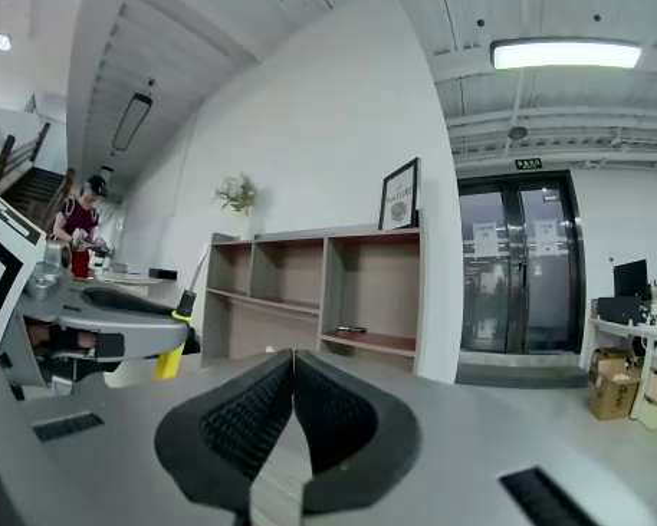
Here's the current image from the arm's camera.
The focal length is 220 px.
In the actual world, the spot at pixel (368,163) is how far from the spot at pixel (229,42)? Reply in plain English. About 1824 millimeters, straight-line.
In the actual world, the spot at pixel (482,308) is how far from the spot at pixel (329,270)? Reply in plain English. About 3208 millimeters, straight-line.
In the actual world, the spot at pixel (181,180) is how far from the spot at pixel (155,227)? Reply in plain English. About 654 millimeters, straight-line.
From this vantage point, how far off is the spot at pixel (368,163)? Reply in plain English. About 738 millimeters from the camera.
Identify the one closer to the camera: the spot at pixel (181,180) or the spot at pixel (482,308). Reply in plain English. That's the spot at pixel (181,180).
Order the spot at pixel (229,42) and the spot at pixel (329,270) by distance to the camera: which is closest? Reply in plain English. The spot at pixel (329,270) is closest.
